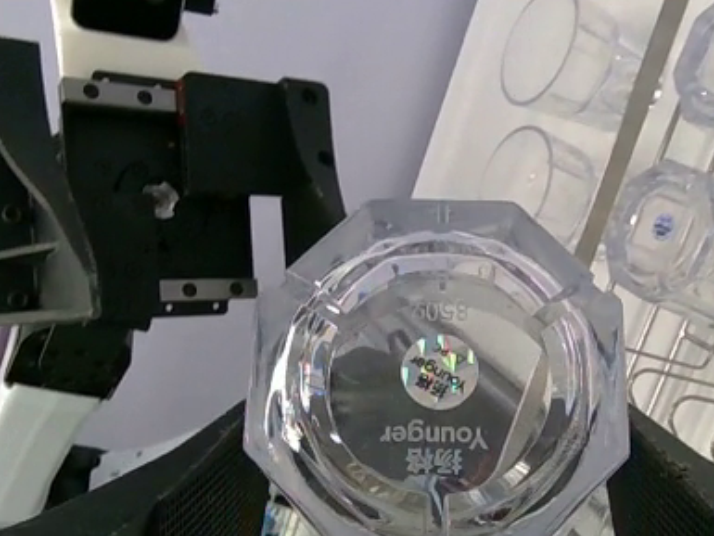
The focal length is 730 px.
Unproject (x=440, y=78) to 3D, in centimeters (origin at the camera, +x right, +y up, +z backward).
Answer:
(9.5, 21.1, -82.6)

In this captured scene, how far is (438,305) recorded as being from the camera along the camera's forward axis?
11.1 centimetres

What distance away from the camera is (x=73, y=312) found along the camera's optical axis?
22.4 centimetres

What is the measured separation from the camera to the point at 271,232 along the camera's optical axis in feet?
2.465

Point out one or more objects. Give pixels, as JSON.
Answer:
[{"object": "clear faceted cup", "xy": [434, 394]}]

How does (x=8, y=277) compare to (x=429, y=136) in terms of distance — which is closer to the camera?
(x=8, y=277)

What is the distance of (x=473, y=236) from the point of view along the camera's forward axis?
11.4 centimetres

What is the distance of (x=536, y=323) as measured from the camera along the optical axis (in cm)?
10.8

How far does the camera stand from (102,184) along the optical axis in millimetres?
301

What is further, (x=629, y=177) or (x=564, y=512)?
(x=629, y=177)

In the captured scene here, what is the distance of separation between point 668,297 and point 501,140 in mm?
381

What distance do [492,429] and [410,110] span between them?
0.746 metres

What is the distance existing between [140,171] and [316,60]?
506 mm

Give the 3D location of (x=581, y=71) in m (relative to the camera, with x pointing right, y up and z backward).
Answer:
(0.181, 0.158, -0.579)

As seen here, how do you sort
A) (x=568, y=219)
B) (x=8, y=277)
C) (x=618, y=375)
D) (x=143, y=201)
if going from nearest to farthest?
(x=618, y=375)
(x=8, y=277)
(x=143, y=201)
(x=568, y=219)

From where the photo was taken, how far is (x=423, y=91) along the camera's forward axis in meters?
0.826

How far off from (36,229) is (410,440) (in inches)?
7.71

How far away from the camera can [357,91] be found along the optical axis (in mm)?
803
